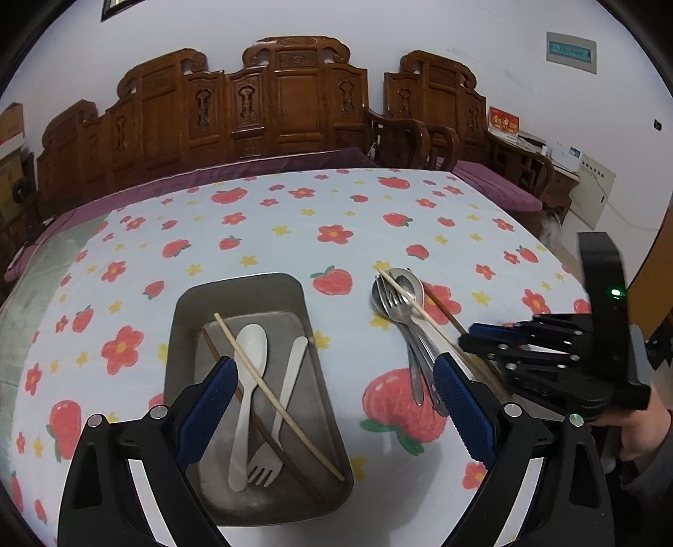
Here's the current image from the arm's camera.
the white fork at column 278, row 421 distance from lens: 19cm.
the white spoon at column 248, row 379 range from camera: 21cm.
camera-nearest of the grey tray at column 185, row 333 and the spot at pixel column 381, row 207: The grey tray at column 185, row 333.
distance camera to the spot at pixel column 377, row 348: 25cm.
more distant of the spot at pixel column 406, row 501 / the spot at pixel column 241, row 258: The spot at pixel column 241, row 258.
